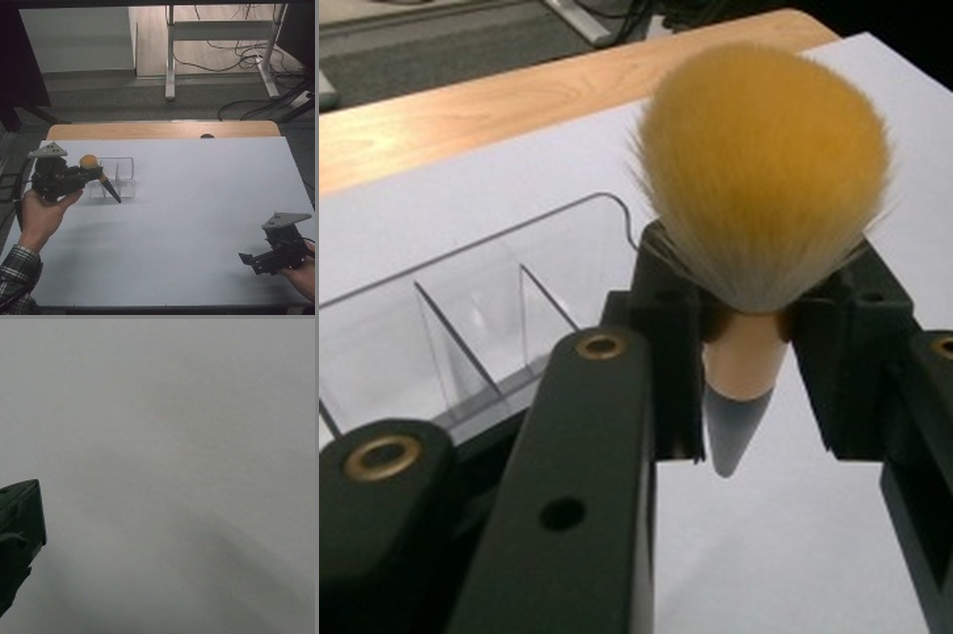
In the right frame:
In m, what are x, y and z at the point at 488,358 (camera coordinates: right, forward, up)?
(-0.068, 0.285, -0.019)

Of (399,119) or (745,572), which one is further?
(399,119)

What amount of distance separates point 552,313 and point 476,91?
1.021 feet

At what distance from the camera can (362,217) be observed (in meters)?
0.353

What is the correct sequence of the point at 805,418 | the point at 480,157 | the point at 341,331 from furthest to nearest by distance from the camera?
the point at 480,157, the point at 805,418, the point at 341,331

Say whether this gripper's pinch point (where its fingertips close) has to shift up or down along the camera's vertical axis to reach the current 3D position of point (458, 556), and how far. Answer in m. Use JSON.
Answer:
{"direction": "down", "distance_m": 0.031}

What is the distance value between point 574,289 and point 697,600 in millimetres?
151

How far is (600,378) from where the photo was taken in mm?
75

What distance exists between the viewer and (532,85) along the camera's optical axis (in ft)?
1.604

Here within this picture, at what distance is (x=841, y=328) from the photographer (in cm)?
8.4

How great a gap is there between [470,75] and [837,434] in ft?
5.190

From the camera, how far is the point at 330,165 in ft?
1.325

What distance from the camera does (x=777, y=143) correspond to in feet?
0.243

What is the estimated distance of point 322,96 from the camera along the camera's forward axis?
131.3 cm

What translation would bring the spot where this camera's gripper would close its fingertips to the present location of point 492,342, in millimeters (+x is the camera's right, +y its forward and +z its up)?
(-84, 169, -16)

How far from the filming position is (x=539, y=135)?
418 millimetres

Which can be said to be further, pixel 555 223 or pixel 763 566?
pixel 763 566

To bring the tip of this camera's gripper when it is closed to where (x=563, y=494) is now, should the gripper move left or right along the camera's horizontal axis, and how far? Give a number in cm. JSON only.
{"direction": "left", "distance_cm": 2.7}

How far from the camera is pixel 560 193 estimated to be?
387 millimetres

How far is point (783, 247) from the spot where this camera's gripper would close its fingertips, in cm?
2.8

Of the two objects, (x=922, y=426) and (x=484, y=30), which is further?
(x=484, y=30)

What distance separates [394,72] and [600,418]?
1.593m

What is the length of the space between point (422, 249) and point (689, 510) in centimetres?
20.8

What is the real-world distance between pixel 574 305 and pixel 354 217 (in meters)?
0.153

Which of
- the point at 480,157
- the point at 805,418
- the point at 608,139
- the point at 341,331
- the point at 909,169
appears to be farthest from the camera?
the point at 909,169

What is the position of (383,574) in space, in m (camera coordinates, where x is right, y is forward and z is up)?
(-0.021, 0.052, -0.022)

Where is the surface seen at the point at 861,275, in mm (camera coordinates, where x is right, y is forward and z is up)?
(37, 89, 7)
